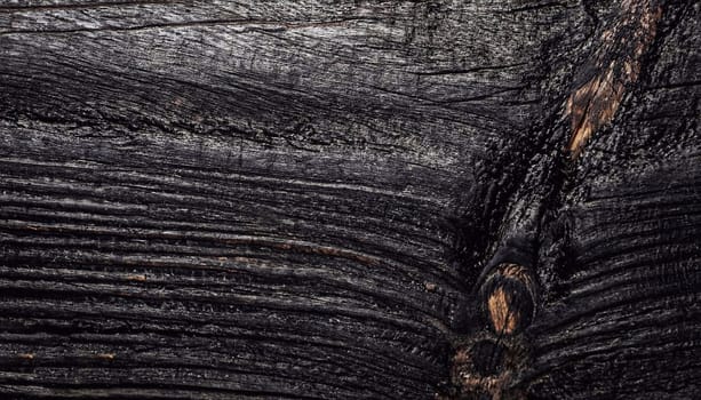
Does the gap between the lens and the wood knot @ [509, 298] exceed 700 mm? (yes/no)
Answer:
no
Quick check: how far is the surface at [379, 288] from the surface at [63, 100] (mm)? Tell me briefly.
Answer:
Roughly 133 mm.
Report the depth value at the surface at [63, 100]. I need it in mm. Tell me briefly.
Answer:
The depth is 389 mm.
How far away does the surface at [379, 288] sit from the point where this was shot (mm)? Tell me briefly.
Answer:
390 mm or so.
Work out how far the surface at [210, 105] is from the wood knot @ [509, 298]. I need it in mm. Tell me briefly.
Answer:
Looks like 128 mm.
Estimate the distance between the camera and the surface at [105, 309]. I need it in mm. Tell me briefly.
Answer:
Maybe 394 mm.
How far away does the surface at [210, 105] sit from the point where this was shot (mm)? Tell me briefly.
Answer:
Roughly 387 mm from the viewpoint.
